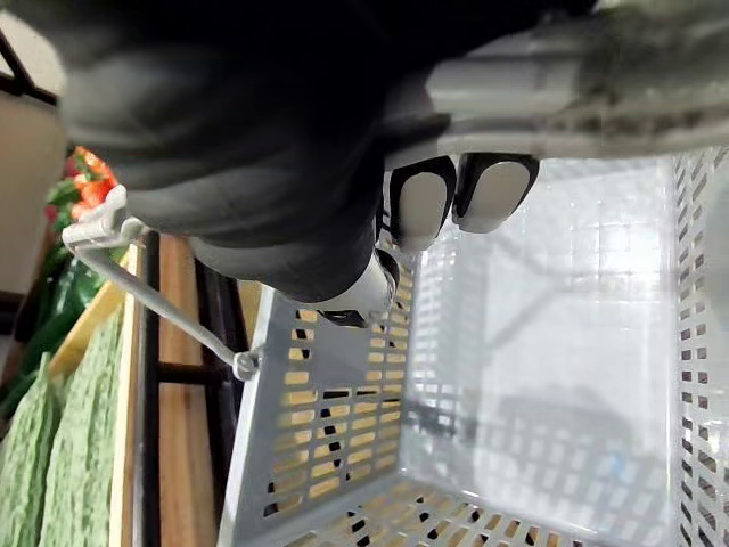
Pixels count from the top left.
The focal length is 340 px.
Let me know the depth of the basket at pixel [320, 399]. (in centimetres) Number only. -> 25.5
Let me know the depth of point [515, 87]. (in centimetres) Number only. -> 5.6
Let me know the depth of point [252, 525]. (in centimetres) Number only. -> 20.5
Let me know the depth of point [568, 290]. (in centimetres) Number only. -> 28.8
Let me know the depth of point [648, 217]. (in centimetres) Number only. -> 26.2
Let me know the depth of point [542, 528]. (in centimetres) Number only. -> 26.1
Guess how far point [376, 196] is from the lens. (in centimetres) Number only. -> 6.9
